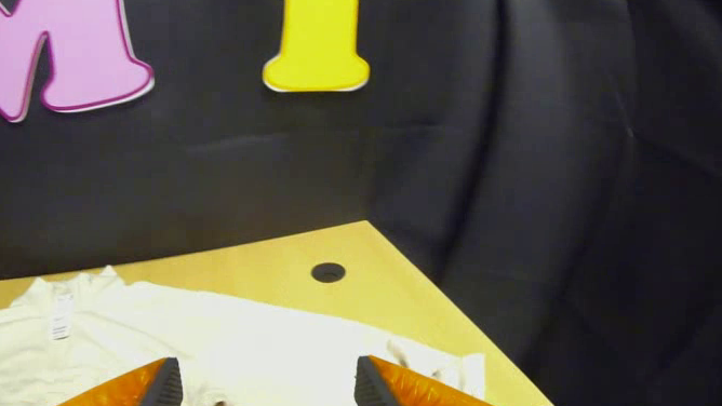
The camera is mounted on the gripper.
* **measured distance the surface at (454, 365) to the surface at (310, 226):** 39.3 cm
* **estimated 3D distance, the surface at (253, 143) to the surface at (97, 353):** 39.9 cm
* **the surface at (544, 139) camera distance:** 58.9 cm
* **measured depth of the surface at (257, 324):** 41.7 cm
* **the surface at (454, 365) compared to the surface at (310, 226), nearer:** the surface at (454, 365)
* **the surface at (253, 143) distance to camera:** 48.8 cm
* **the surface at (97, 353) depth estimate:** 28.8 cm
